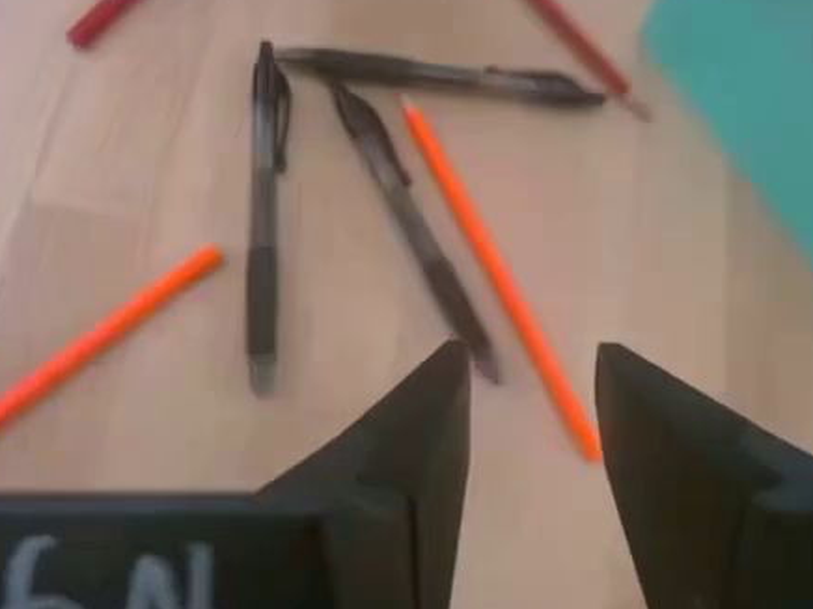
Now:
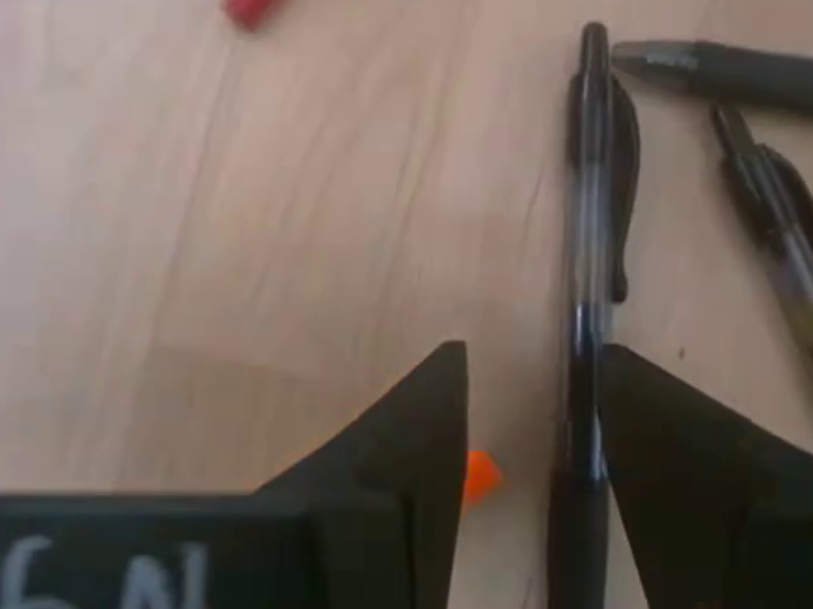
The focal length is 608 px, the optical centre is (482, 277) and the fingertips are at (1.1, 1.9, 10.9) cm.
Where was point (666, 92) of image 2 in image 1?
[305, 72]
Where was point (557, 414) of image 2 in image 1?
[250, 224]
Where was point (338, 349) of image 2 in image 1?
[132, 207]
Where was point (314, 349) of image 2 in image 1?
[118, 205]
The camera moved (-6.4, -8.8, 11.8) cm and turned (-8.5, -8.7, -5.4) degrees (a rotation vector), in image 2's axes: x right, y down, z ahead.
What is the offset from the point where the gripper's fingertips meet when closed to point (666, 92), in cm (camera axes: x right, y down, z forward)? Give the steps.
Same point in image 1: (305, 72)
Lens distortion: small
Corrected for the turn = (305, 72) rotated by (8.5, 8.7, 5.4) degrees = (418, -39)
Parallax in x = 418 - 666 = -248 px
Pixels from centre = 418 - 482 = -64 px
Depth = (focal length * move right - pixels from centre * move ahead) / parallax = (608 * (-6.4) - (-64) * 11.8) / (-248) = (-3891.2 - (-755.2)) / (-248) = -3136 / (-248) = 12.6 cm
Right of the camera = (x - centre x) * depth / focal length = (666 - 482) * 12.6 / 608 = 3.8 cm
Down from the camera = (y - centre y) * depth / focal length = (92 - 277) * 12.6 / 608 = -3.8 cm
Offset = (right, down, depth) - fingertips = (3.8, -3.8, 12.6) - (1.1, 1.9, 10.9) = (2.7, -5.7, 1.7) cm
If I closed now, would that point be between the fingertips? no
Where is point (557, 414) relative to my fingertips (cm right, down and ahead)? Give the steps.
Same point in image 1: (250, 224)
Lens distortion: small
Corrected for the turn = (250, 224) rotated by (8.5, 8.7, 5.4) degrees = (356, 118)
Parallax in y = 118 - 414 = -296 px
Pixels from centre = 118 - 277 = -159 px
Depth = (focal length * move down - pixels from centre * move ahead) / parallax = (608 * (-8.8) - (-159) * 11.8) / (-296) = (-5350.4 - (-1876.2)) / (-296) = -3474.2 / (-296) = 11.7 cm
Right of the camera = (x - centre x) * depth / focal length = (557 - 482) * 11.7 / 608 = 1.4 cm
Down from the camera = (y - centre y) * depth / focal length = (414 - 277) * 11.7 / 608 = 2.6 cm
Offset = (right, down, depth) - fingertips = (1.4, 2.6, 11.7) - (1.1, 1.9, 10.9) = (0.3, 0.7, 0.8) cm
If I closed now, would that point be between the fingertips? maybe
